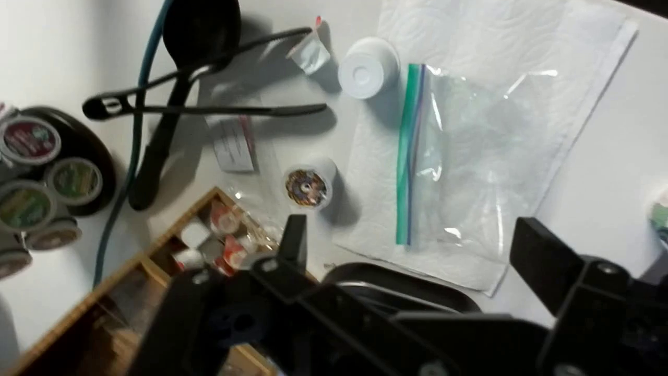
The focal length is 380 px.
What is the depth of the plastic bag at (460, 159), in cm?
33.4
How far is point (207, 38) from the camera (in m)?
0.34
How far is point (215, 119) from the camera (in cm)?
39.2
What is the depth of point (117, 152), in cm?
44.7
